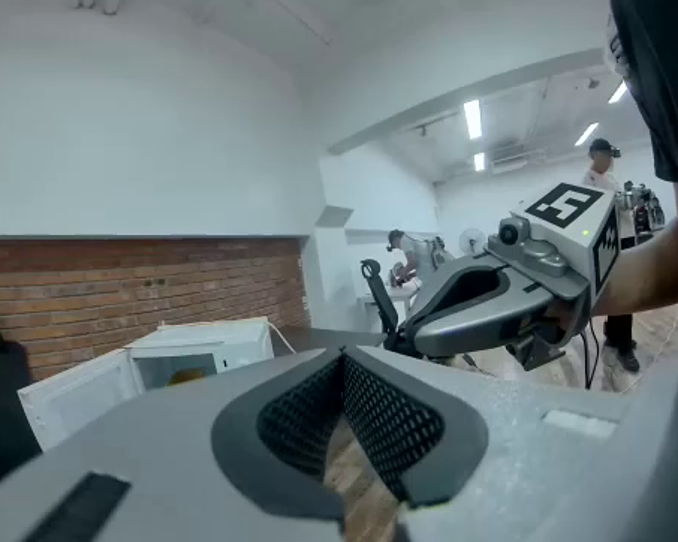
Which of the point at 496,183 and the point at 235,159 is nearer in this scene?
the point at 235,159

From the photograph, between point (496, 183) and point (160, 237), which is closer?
point (160, 237)

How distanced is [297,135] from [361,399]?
82.79 inches

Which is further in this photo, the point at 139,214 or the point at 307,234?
the point at 307,234

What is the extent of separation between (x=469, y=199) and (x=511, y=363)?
441.3 cm

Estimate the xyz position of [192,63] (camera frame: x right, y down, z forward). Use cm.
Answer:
(-99.5, -131.5, 94.6)

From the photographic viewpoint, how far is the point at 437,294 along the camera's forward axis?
0.512ft

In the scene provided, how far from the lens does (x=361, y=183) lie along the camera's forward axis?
259.3cm

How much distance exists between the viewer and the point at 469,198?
4854 mm

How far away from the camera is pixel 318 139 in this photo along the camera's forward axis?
1716 millimetres

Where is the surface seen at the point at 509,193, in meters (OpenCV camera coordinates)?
(4.060, -1.692, 4.348)

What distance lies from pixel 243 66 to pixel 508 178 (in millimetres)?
5771

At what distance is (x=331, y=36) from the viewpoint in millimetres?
1431

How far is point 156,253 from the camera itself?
3.278 feet

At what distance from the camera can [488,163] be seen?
4482 mm

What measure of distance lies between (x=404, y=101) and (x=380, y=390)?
5.791ft

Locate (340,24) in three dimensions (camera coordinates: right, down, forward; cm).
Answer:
(0.2, -221.9, 132.4)

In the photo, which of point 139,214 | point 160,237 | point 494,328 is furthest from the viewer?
point 160,237

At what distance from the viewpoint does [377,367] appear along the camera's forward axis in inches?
3.55

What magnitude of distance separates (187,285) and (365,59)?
6.880 ft

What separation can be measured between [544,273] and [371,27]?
7.584ft

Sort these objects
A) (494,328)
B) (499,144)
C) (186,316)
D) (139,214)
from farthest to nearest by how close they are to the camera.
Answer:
(499,144), (186,316), (139,214), (494,328)

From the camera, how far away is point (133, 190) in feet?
2.612
